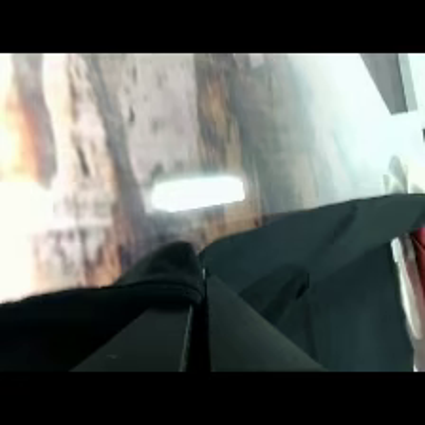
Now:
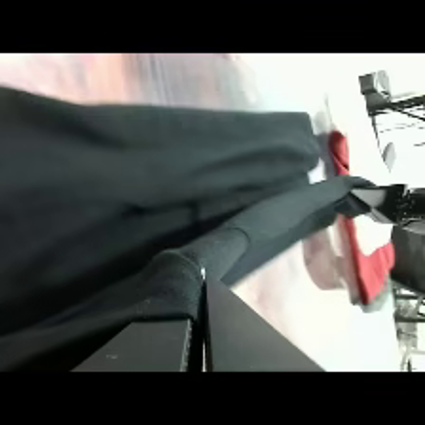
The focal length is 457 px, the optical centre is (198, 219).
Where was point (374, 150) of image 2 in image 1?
out of view
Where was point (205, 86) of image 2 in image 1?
[310, 195]
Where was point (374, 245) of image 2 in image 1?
out of view
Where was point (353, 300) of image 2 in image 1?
out of view
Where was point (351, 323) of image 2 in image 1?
out of view
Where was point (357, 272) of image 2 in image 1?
out of view
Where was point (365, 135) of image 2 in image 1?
out of view
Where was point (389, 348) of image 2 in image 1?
out of view
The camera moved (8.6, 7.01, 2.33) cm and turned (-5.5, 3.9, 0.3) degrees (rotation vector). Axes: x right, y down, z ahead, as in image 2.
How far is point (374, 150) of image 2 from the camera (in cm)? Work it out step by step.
Same point in image 1: out of view, so can't triangulate
Depth by eye ~ 99.0 cm
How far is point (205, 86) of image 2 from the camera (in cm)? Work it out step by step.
Same point in image 1: (310, 195)
Lens distortion: small
With the camera's turn undone = (310, 195) rotated by (5.5, -3.9, -0.3) degrees = (278, 151)
Disparity in x = 278 - 205 = 73 px
Pixels from centre = 278 - 198 = 80 px
Depth = (focal length * move right - pixels from centre * move ahead) / disparity = (457 * 8.6 - 80 * 2.33) / 73 = (3930.2 - 186.4) / 73 = 3743.8 / 73 = 51.3 cm
